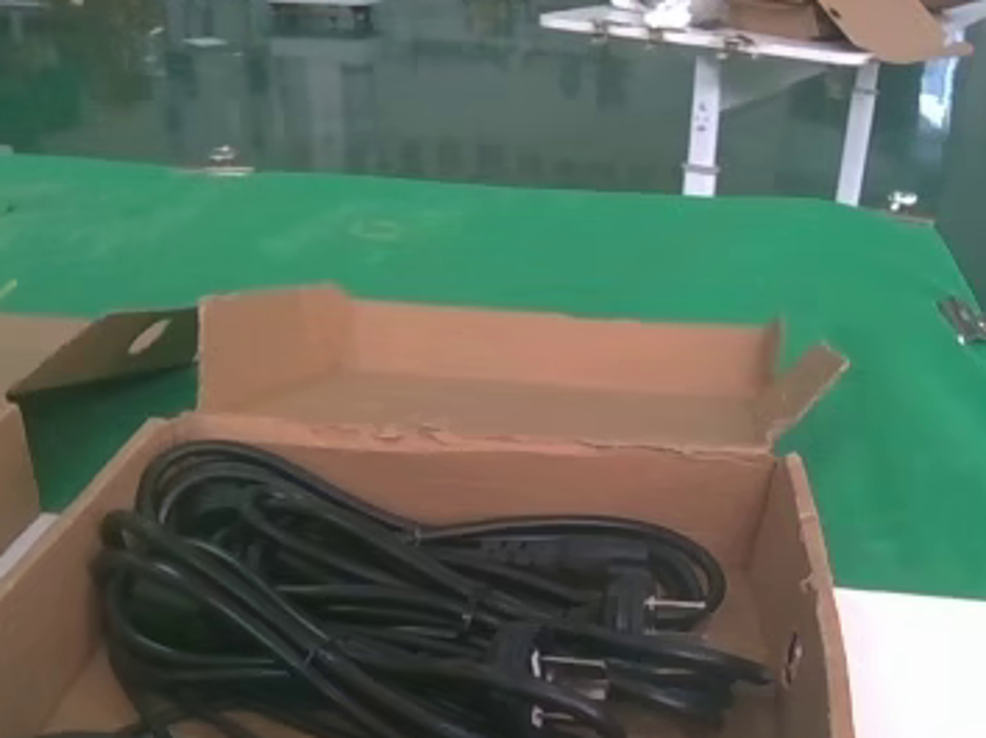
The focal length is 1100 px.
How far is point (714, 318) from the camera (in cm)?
68.0
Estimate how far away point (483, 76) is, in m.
4.170
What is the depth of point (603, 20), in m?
1.655
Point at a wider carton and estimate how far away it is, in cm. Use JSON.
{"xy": [374, 396], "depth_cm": 57.2}
